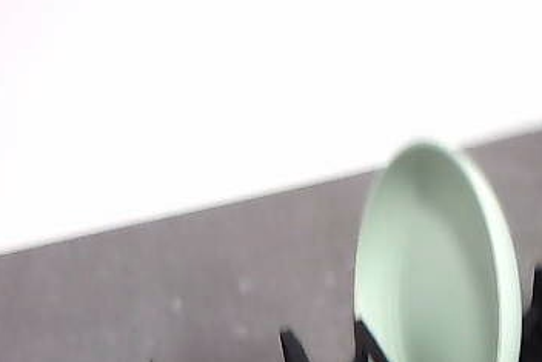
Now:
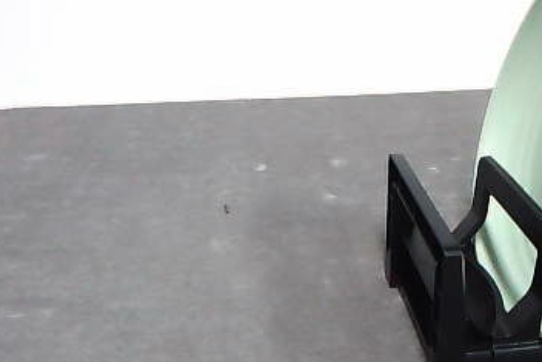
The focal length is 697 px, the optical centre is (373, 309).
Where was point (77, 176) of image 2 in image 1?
[12, 346]
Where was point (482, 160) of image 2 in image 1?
[356, 323]
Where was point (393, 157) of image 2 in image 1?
[281, 337]
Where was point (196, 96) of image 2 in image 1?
[107, 224]
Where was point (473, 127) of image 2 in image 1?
[361, 222]
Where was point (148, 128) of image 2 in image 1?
[68, 273]
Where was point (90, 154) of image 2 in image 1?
[19, 317]
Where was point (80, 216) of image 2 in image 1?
out of view
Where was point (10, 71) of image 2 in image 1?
out of view
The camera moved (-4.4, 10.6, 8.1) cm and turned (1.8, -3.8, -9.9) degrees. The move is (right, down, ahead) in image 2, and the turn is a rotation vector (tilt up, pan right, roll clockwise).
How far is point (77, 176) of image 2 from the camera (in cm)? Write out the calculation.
In image 1: (12, 346)
Lens distortion: small
Without the rotation = (12, 346) rotated by (-1.8, 3.8, 9.9) degrees = (66, 310)
Disparity in y = 310 - 176 = 134 px
Pixels from centre = 310 - 309 = 1 px
Depth = (focal length * move down - pixels from centre * move ahead) / disparity = (697 * 10.6 - 1 * 8.1) / 134 = (7388.2 - 8.1) / 134 = 7380.1 / 134 = 55.1 cm
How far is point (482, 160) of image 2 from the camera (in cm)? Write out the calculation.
In image 1: (356, 323)
Lens distortion: small
Without the rotation = (356, 323) rotated by (-1.8, 3.8, 9.9) degrees = (398, 346)
Disparity in y = 346 - 160 = 186 px
Pixels from centre = 346 - 309 = 37 px
Depth = (focal length * move down - pixels from centre * move ahead) / disparity = (697 * 10.6 - 37 * 8.1) / 186 = (7388.2 - 299.7) / 186 = 7088.5 / 186 = 38.1 cm
